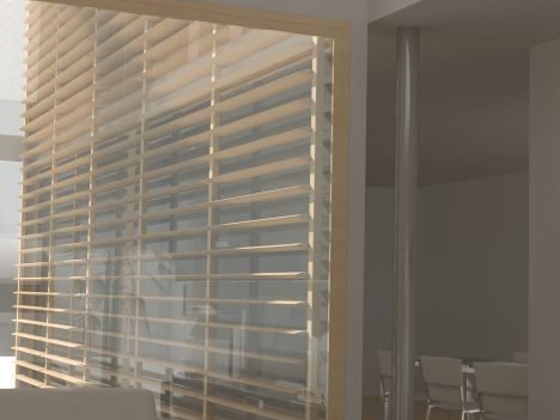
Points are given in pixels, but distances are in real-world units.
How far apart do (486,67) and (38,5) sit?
3.06 m

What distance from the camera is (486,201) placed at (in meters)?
12.8

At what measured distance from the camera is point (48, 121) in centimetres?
494

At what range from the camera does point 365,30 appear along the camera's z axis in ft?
18.9

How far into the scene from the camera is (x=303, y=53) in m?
5.58

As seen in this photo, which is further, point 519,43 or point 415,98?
point 519,43

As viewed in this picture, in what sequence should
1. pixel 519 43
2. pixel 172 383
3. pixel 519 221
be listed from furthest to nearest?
pixel 519 221 → pixel 519 43 → pixel 172 383

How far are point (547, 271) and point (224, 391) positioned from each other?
78.7 inches

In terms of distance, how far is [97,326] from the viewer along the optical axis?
16.3 feet

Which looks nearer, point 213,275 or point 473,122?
point 213,275

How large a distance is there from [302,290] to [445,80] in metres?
2.38

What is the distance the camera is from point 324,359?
5.52m

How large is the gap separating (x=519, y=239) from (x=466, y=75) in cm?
544

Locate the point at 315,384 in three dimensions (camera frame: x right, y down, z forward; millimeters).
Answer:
(177, 896, 5483)

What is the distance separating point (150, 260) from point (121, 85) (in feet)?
2.83

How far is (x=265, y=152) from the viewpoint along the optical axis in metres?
5.44

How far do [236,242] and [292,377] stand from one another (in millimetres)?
751

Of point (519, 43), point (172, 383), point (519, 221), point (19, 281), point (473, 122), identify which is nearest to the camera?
point (19, 281)

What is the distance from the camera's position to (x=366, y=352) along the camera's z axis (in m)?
13.8

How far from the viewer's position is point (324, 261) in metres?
5.55

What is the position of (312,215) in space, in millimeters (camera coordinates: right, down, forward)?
(166, 31, 5540)

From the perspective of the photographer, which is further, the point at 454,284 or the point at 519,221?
the point at 454,284

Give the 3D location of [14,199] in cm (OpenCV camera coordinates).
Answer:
(-123, -5, 484)
